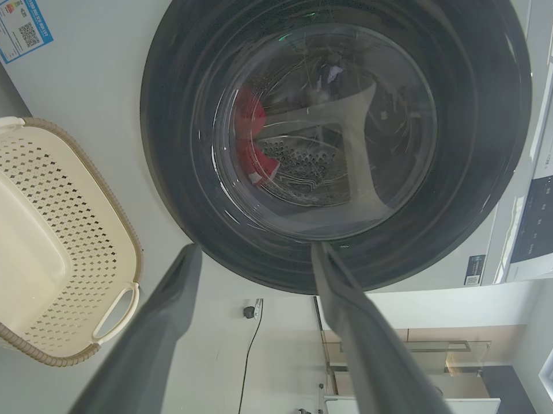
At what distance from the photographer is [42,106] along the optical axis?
341 millimetres

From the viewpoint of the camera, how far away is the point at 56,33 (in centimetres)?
30.0

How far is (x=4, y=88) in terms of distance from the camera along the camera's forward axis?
33.3 centimetres

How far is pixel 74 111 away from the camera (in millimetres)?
344

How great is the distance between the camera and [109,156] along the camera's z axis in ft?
1.218

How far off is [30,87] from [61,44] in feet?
0.257

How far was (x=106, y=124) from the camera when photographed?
0.350 m

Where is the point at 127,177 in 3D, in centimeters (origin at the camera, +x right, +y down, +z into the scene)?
(-21.4, -4.2, 38.8)

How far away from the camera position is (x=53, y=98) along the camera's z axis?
33.6 cm

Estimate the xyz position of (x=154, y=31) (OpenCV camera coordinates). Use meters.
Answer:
(-0.132, -0.191, 0.298)

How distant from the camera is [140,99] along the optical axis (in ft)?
1.003
